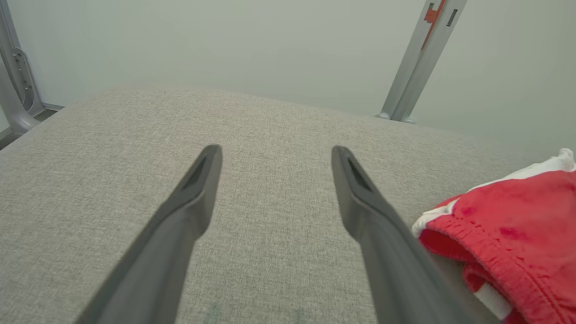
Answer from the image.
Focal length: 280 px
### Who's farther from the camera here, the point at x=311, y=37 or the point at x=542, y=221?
The point at x=311, y=37

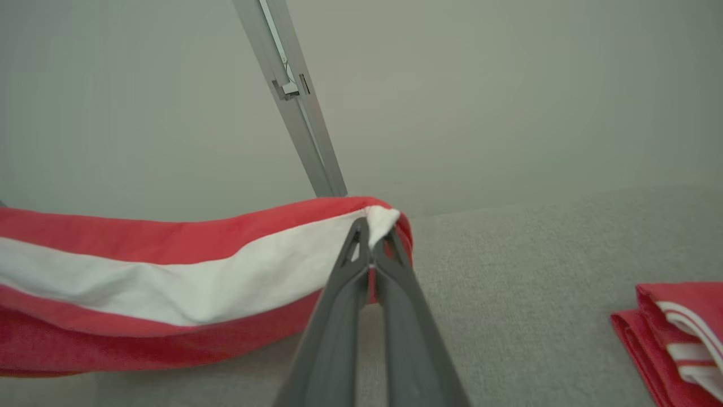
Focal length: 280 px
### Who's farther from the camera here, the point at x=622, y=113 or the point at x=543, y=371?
The point at x=622, y=113

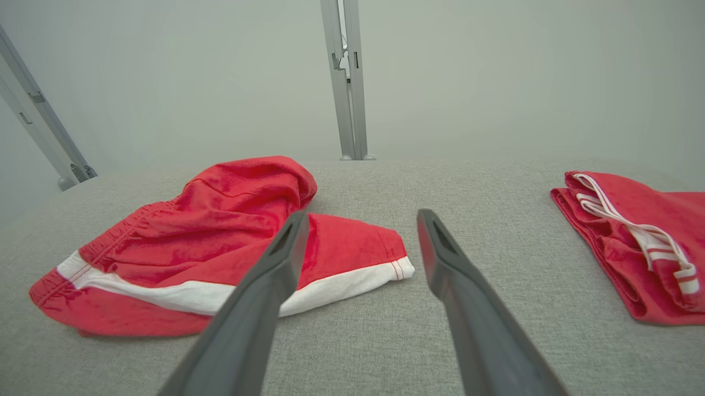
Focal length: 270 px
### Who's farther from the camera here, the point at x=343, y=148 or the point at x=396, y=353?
The point at x=343, y=148

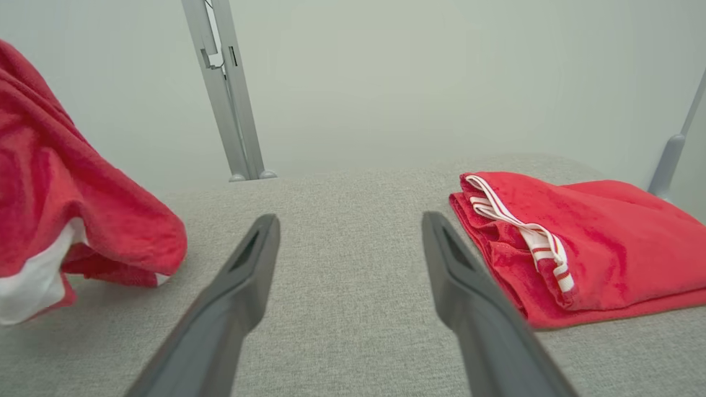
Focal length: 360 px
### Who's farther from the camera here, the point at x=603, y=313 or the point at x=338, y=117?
The point at x=338, y=117

